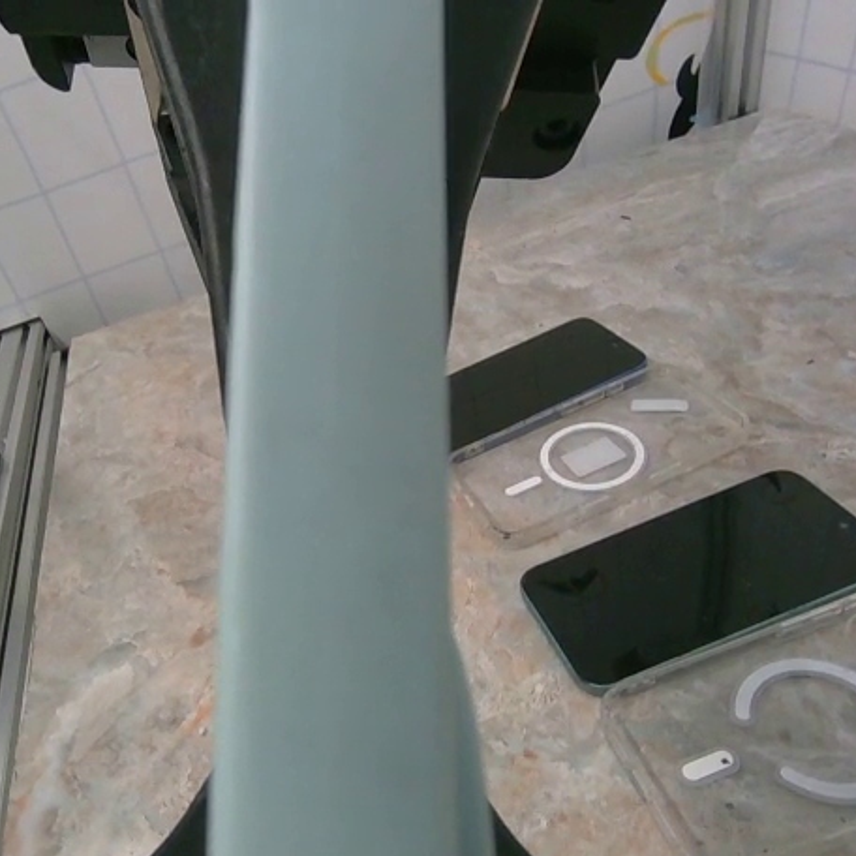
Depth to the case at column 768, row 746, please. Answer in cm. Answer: 27.1 cm or so.
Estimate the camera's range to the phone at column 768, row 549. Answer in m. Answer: The camera is 0.323 m from the phone at column 768, row 549.
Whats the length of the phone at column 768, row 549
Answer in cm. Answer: It comes to about 14.5 cm.
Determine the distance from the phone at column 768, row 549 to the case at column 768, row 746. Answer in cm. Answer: Roughly 9.0 cm.
